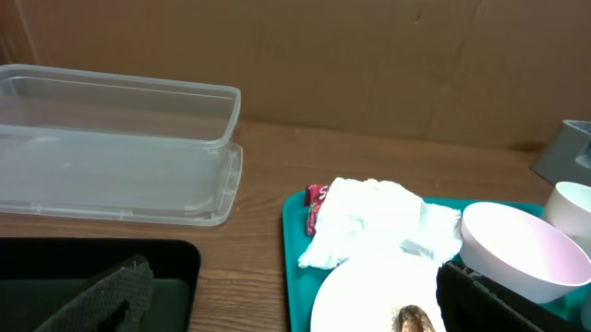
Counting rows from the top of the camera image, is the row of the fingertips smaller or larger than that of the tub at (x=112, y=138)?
The row number is larger for the fingertips.
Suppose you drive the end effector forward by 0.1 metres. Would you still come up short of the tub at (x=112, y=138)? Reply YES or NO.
YES.
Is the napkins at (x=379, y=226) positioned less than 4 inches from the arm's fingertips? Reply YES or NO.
NO.
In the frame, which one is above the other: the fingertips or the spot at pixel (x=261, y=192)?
The spot at pixel (x=261, y=192) appears above the fingertips in the frame.
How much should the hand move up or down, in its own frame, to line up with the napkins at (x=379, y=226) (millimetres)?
Shift 130 millimetres down.
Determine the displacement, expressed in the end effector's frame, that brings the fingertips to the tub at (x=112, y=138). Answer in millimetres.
You'd move 169 millimetres to the left, 25 millimetres down and 185 millimetres forward.
